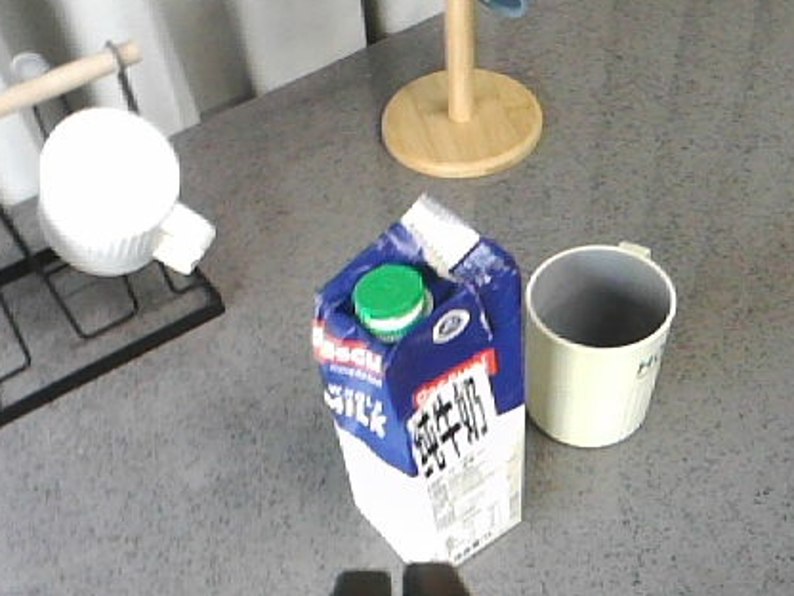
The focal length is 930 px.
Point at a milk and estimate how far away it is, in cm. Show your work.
Position in the image: (424, 411)
Opposite edges: (322, 384), (526, 378)
Apparent size = sqrt((526 - 322)**2 + (384 - 378)**2) = 204 px
Real size ~ 9.8 cm
Depth = focal length * real size / apparent size = 930 * 9.8 / 204 = 44.7 cm
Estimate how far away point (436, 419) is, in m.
0.434
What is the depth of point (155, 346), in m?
0.651
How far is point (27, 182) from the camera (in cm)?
74.5
